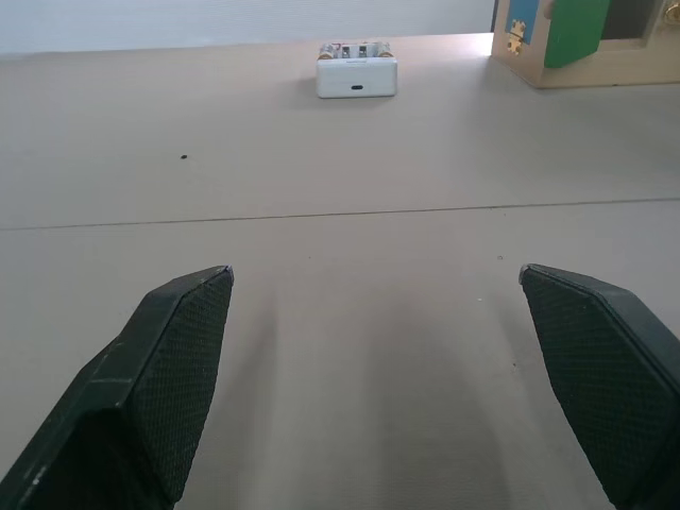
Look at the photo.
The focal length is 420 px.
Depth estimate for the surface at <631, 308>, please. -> 6.8 cm
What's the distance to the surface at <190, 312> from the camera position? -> 7.6 cm
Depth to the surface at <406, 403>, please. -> 10.7 cm
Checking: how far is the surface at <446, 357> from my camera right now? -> 11.8 cm
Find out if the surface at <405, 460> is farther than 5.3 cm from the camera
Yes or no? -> yes
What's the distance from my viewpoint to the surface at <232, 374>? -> 11.7 cm
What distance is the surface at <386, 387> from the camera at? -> 11.2 cm
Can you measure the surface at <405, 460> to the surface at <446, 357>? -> 3.2 cm
